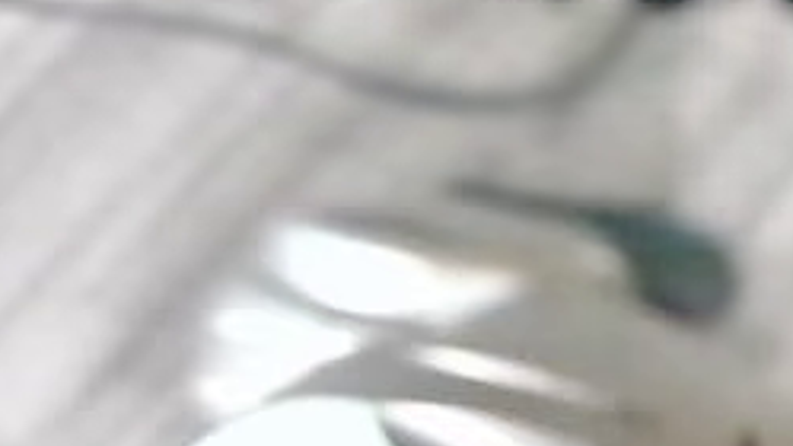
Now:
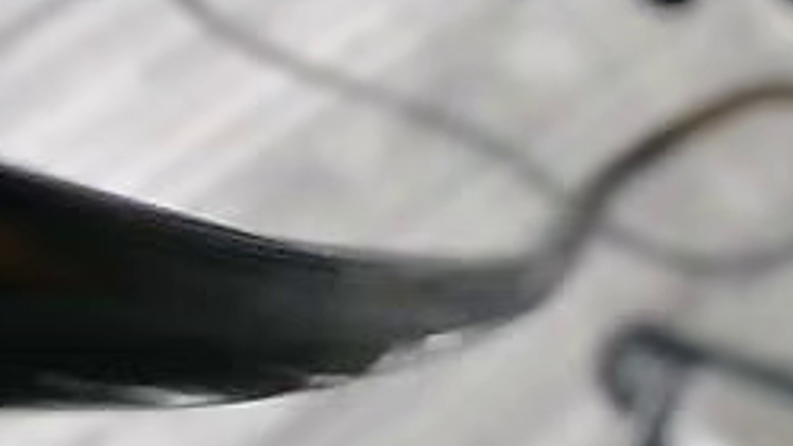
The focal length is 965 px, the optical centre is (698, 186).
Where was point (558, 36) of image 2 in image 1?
out of view
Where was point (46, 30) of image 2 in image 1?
out of view
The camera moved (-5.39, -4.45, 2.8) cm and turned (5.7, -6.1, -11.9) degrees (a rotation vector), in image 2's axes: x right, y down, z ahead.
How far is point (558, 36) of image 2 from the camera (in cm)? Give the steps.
Same point in image 1: out of view, so can't triangulate
Depth by eye ≈ 53.5 cm
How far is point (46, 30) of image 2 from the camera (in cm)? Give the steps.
Same point in image 1: out of view, so can't triangulate
Depth by eye ≈ 51.7 cm
